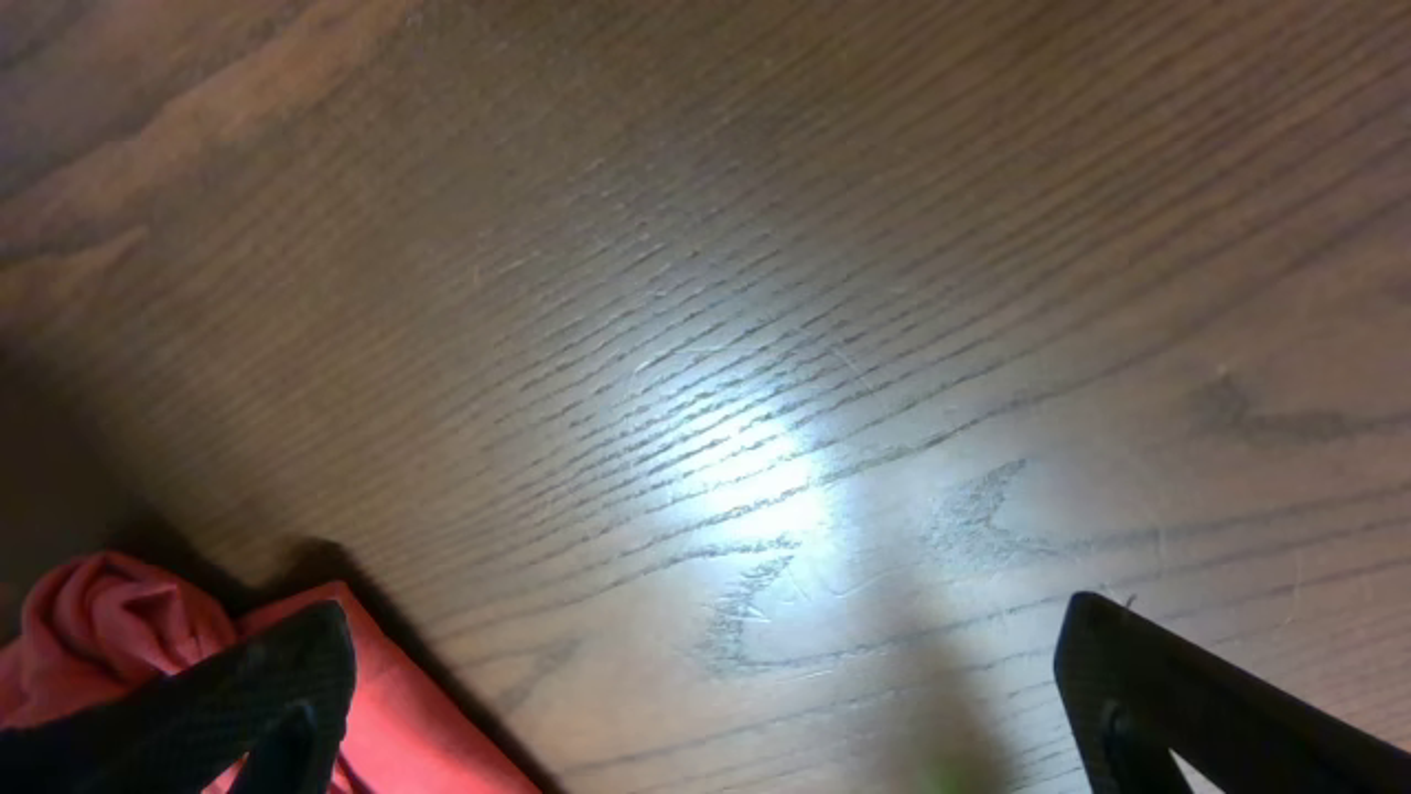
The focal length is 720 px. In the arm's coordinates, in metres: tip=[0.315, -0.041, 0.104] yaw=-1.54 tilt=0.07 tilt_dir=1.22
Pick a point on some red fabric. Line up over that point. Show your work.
Red fabric: at (120, 627)
Spot straight below the gripper: (727, 354)
Gap right in the picture ≈ -0.196 m
Gap up in the picture ≈ -0.091 m
Picture right, in the arm's axes = (cos(yaw), sin(yaw)) = (cos(-1.54), sin(-1.54)) = (0.031, -1.000)
Picture up, in the arm's axes = (-sin(yaw), cos(yaw)) = (1.000, 0.031)
Move = gap right × picture right + gap up × picture up = -0.196 × (0.031, -1.000) + (-0.091) × (1.000, 0.031) = (-0.097, 0.193) m
Target = tip + move = (0.315, -0.041) + (-0.097, 0.193) = (0.218, 0.152) m
Length of the move = √((-0.097)² + 0.193²) = 0.216 m
Already lined up (within 0.02 m)? 0.216 ≥ 0.02, so no
